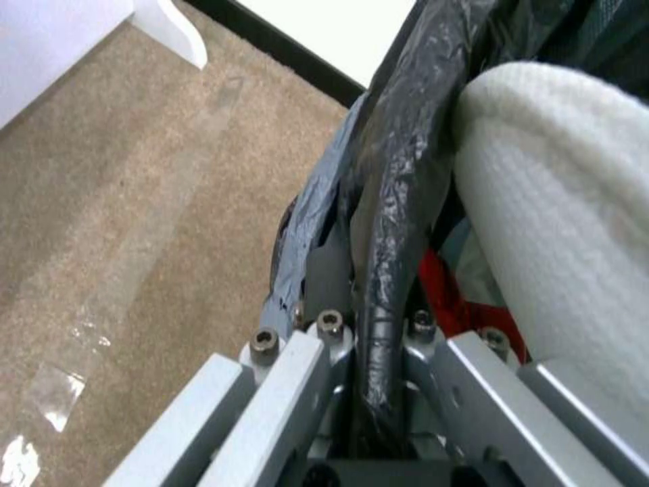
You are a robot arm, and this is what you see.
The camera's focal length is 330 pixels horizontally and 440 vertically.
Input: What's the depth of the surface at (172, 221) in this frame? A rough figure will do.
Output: 49 centimeters
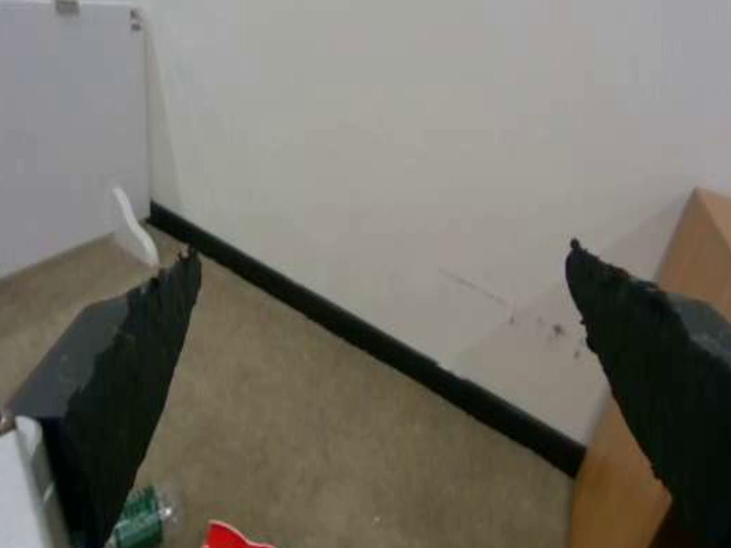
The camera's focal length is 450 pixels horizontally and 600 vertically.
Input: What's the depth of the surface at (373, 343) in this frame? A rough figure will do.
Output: 99 centimeters
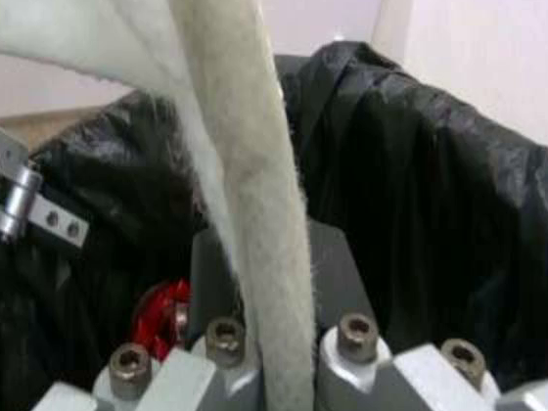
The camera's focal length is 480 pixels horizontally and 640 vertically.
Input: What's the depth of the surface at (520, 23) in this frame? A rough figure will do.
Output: 86 centimeters
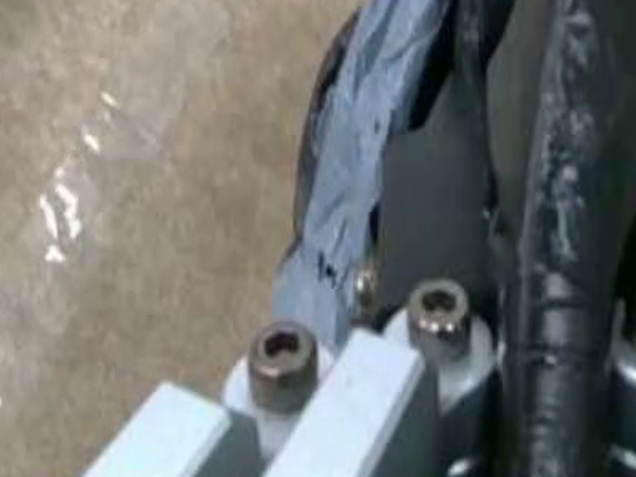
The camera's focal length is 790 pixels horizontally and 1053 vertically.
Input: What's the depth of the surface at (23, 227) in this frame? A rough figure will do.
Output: 52 centimeters
